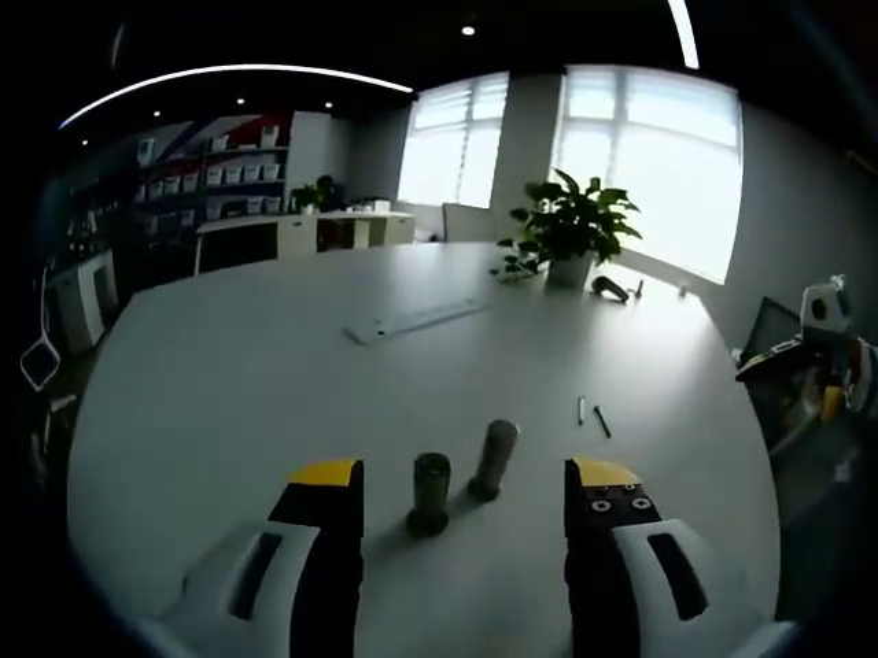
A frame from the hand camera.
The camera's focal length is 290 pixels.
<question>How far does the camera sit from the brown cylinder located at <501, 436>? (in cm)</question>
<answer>~16 centimetres</answer>
